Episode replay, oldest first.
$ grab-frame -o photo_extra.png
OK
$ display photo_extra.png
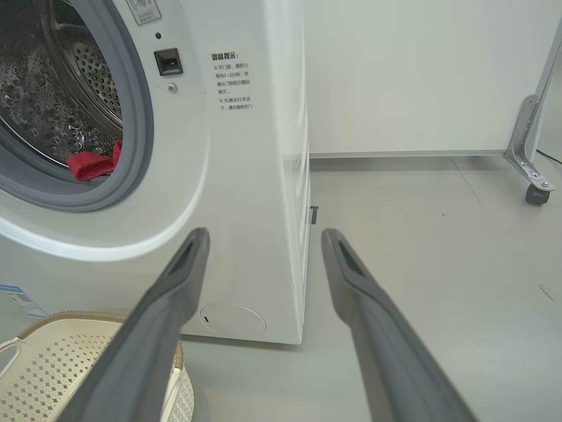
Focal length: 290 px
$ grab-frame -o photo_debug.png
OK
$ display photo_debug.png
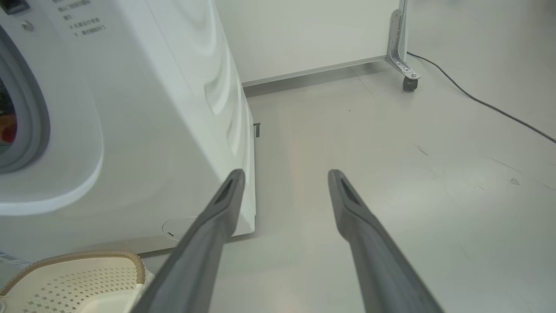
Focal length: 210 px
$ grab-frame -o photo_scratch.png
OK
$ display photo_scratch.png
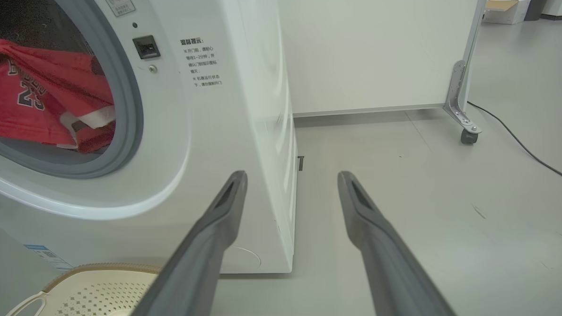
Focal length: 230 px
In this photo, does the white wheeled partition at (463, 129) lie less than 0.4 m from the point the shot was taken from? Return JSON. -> {"answer": false}
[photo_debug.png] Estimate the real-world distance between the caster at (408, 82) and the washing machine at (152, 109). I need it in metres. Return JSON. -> {"answer_m": 0.782}
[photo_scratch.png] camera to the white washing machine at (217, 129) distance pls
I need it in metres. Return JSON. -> {"answer_m": 0.257}
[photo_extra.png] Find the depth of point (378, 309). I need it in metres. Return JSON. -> {"answer_m": 0.074}
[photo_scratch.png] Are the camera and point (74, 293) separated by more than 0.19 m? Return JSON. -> {"answer": true}
